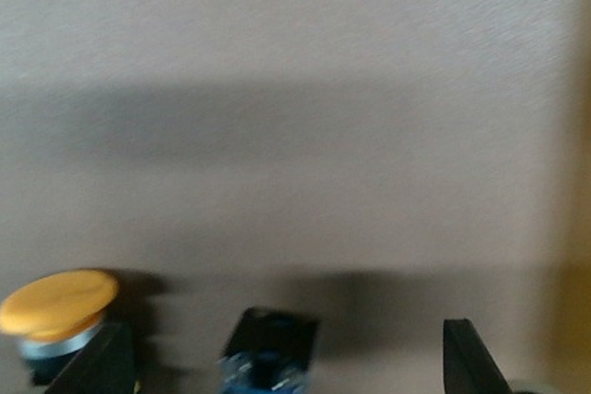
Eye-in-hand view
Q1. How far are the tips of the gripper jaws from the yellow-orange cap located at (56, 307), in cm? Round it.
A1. 8 cm

